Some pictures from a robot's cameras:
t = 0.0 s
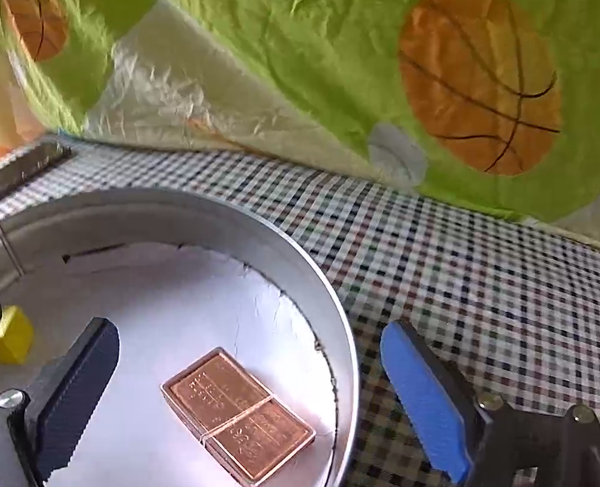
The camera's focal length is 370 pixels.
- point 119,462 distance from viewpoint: 153mm.
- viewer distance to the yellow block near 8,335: 171mm.
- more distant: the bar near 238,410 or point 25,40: Point 25,40.
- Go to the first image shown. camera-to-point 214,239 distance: 254mm.
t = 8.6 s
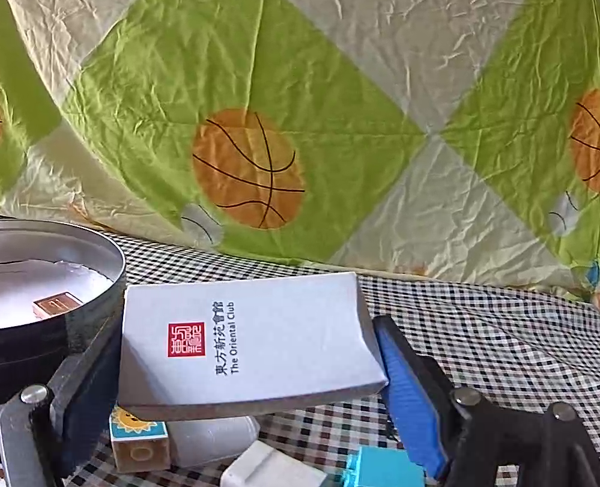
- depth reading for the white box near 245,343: 102mm.
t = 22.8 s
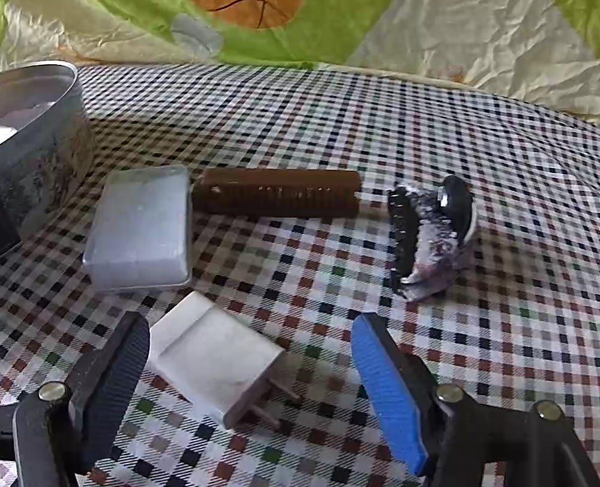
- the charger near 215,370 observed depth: 127mm.
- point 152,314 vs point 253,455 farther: Point 152,314.
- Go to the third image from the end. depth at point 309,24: 267mm.
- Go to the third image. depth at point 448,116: 338mm.
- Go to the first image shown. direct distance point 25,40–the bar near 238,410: 490mm.
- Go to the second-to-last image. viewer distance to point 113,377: 90mm.
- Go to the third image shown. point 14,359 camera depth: 133mm.
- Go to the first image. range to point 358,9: 246mm.
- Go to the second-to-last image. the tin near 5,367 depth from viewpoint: 160mm.
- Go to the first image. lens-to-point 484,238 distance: 318mm.
